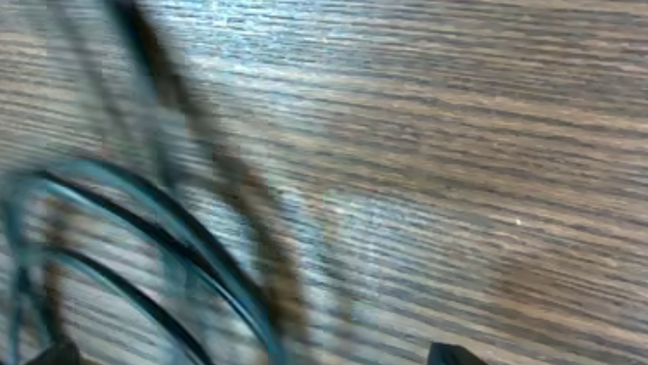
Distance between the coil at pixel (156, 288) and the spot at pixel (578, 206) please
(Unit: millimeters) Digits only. 100
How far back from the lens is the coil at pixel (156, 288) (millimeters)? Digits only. 143
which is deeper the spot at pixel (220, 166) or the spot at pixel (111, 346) spot at pixel (111, 346)
